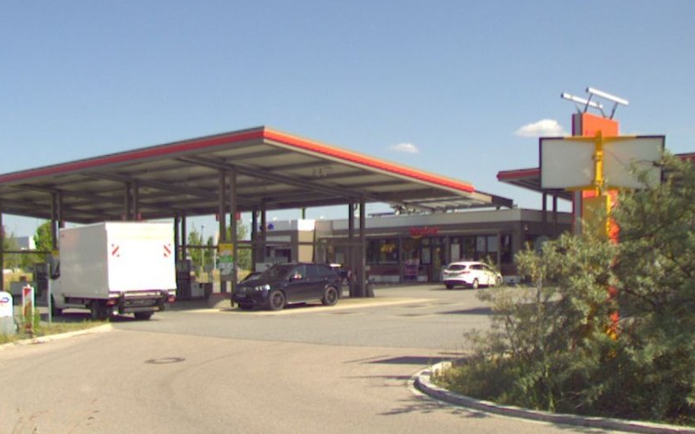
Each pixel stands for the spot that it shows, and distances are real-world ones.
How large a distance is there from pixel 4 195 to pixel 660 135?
142 ft

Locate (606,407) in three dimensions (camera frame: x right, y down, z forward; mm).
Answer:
(2651, 1897, 8674)

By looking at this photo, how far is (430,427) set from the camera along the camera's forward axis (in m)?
8.38

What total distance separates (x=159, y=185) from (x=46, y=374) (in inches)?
1033

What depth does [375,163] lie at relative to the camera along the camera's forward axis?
33.4 m

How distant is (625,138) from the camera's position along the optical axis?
34.8ft

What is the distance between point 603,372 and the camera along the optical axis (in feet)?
27.7

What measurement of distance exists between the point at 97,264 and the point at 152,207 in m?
22.9

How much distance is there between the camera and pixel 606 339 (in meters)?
10.2

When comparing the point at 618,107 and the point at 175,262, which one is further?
the point at 175,262

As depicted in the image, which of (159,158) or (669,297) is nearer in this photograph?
(669,297)

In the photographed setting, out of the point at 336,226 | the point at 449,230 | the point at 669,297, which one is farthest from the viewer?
the point at 336,226

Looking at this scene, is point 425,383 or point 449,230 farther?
point 449,230

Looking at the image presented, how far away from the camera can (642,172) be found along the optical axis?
8861 mm

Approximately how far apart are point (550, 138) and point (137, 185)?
3097cm

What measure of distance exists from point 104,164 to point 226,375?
23.4m

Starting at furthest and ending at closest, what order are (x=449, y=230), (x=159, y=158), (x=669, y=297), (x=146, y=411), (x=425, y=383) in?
1. (x=449, y=230)
2. (x=159, y=158)
3. (x=425, y=383)
4. (x=146, y=411)
5. (x=669, y=297)

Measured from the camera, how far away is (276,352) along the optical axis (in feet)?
57.5

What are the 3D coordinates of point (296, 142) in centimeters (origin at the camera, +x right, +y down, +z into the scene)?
(-186, -252, 3020)

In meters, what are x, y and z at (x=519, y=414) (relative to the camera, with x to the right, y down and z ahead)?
(1.74, 1.96, 8.56)

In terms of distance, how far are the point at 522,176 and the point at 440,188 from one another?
14129 millimetres

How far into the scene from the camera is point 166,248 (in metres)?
27.1

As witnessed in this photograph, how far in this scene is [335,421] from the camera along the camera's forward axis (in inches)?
352
